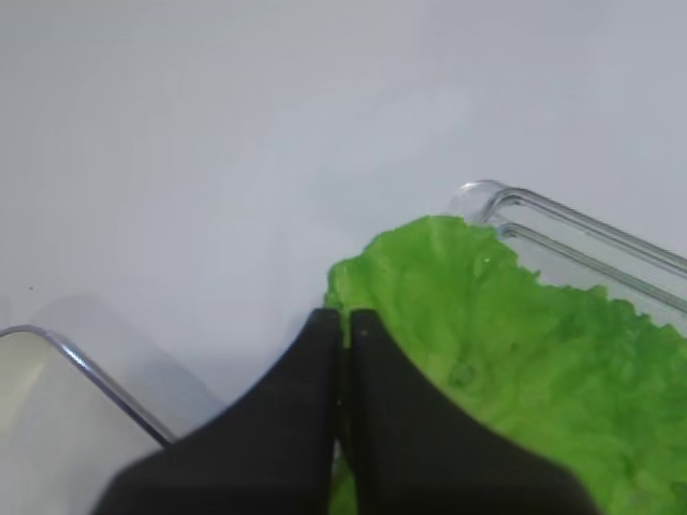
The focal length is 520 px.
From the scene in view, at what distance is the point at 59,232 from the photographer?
29.5 cm

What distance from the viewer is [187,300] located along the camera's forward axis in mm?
256

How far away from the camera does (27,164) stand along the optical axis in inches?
12.73

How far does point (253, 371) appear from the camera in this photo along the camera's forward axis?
233mm

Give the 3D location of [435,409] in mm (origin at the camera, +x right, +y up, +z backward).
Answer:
(13, -24, -75)

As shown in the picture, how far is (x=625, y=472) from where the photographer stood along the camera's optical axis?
0.499 feet

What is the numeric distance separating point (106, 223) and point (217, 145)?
0.242 feet

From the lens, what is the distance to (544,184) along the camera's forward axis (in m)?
0.23

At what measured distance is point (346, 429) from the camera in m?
0.12

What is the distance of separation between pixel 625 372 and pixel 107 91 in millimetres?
319

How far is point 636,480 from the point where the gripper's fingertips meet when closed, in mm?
98

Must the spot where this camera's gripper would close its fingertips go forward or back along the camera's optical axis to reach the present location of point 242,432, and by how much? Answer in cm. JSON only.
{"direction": "back", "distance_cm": 5.5}

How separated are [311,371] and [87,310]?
221 mm

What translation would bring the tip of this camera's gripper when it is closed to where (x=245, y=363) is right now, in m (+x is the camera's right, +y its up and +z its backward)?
(-0.045, -0.030, -0.113)

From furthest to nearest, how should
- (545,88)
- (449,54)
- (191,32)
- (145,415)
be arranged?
(191,32), (449,54), (545,88), (145,415)

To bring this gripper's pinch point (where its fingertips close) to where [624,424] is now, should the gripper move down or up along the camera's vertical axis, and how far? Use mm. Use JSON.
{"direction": "down", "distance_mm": 29}

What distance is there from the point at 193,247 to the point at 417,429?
0.716 feet

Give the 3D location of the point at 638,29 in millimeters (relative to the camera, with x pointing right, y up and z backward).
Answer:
(137, 100, -249)

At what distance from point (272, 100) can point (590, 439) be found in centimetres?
22.5

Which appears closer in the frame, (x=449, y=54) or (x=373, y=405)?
(x=373, y=405)

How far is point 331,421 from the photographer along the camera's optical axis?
0.09 m

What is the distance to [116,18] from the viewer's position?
0.36 meters

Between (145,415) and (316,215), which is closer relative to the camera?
(145,415)

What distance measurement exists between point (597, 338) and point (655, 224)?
72 mm

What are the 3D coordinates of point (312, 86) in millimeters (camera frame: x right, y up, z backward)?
(-19, 86, -289)

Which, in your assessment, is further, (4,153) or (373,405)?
(4,153)

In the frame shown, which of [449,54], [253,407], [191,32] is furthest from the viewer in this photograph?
[191,32]
